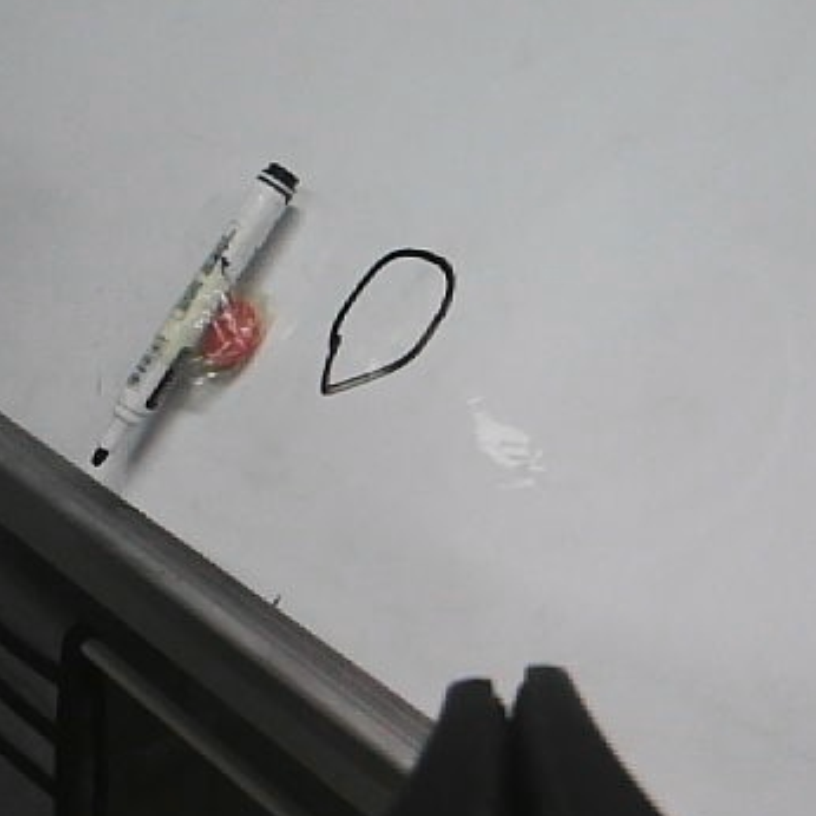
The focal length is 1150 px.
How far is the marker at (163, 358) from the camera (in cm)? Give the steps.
Physical size ~ 14.2 cm
Edges: (96, 465), (284, 171)
Apparent size = sqrt((284 - 96)**2 + (465 - 171)**2) = 349 px
Distance = focal length * physical size / apparent size = 1150 * 14.2 / 349 = 46.8 cm
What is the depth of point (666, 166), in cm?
40.4
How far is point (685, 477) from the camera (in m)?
0.370
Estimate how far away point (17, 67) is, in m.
0.574
